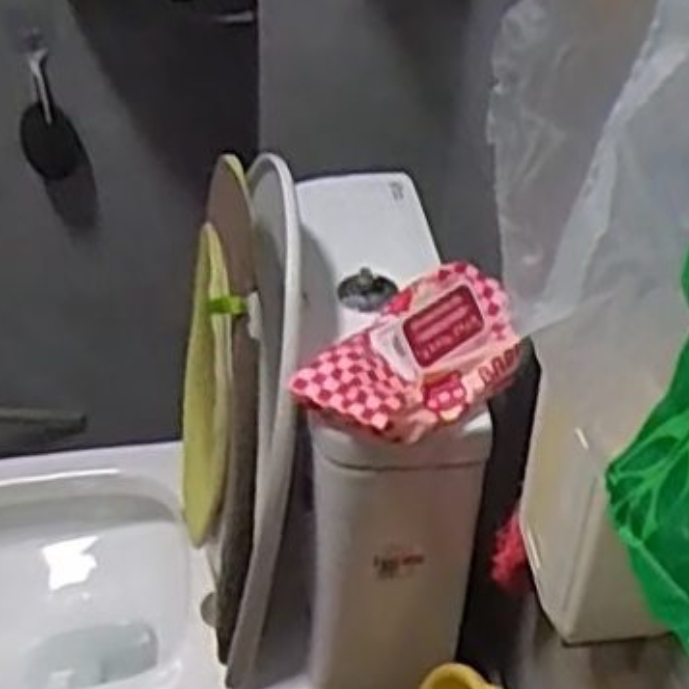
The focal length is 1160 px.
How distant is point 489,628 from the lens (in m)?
1.03

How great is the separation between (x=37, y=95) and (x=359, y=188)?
43.2cm

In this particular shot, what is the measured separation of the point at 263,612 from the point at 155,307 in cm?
68.0

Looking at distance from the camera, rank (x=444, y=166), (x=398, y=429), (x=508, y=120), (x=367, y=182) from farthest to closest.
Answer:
(x=444, y=166) > (x=367, y=182) > (x=398, y=429) > (x=508, y=120)

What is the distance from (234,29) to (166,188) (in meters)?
0.31

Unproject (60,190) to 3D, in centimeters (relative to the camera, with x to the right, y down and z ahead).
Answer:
(-34.6, -18.5, 150.1)

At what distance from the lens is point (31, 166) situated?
1471 millimetres

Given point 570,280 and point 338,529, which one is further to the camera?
point 338,529

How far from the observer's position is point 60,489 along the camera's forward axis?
1.35m

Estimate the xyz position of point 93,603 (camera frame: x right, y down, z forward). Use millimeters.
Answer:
(-294, 305, 1368)

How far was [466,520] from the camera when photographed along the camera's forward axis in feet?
3.20

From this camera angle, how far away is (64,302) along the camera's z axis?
1639 mm

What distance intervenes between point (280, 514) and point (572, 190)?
0.72m

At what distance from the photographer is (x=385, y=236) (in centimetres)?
122.6

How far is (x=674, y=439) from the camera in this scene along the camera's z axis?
0.29 meters

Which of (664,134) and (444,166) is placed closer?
(664,134)

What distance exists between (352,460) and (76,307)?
32.76 inches

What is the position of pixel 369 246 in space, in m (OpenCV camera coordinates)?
(0.028, -0.101, 1.235)

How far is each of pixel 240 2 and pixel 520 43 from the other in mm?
910

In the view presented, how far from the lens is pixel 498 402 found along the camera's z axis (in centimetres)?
92.4

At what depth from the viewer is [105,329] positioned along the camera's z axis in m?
1.66

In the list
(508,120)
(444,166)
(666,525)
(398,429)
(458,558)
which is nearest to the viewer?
(666,525)

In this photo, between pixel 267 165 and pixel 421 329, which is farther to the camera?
pixel 267 165
